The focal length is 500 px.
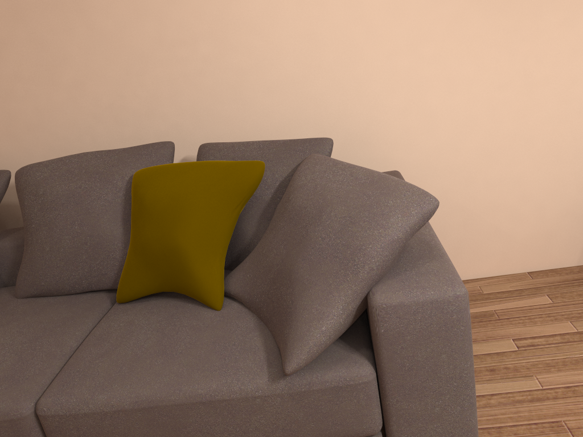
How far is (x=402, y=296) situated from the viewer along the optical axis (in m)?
1.32

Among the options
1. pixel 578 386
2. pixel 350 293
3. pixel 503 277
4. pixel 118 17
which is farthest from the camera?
pixel 503 277

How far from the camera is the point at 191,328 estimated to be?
1700mm

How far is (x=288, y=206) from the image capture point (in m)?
1.70

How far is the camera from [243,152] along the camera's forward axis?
2.14 metres

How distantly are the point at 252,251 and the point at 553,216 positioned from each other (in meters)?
1.77

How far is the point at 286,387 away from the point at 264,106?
1.58 meters

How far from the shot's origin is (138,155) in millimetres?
2232

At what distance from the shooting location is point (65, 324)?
6.32ft

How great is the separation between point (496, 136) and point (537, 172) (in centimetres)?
30

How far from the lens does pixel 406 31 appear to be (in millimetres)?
2429

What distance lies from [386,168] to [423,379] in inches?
57.9

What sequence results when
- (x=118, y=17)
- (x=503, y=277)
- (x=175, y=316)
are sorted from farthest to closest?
(x=503, y=277), (x=118, y=17), (x=175, y=316)

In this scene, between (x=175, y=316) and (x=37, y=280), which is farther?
(x=37, y=280)

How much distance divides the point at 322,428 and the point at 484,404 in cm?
82

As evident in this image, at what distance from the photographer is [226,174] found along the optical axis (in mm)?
1833

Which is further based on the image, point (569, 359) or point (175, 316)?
point (569, 359)

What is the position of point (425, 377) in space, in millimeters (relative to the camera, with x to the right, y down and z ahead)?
(366, 434, 1378)

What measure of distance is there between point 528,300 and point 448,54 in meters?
1.29

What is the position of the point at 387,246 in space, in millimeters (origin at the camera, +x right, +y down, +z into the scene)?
(255, 75, 1343)

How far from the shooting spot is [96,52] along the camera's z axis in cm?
255

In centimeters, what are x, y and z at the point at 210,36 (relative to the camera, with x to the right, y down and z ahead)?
(-40, -90, 249)

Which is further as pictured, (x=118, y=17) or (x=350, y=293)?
(x=118, y=17)
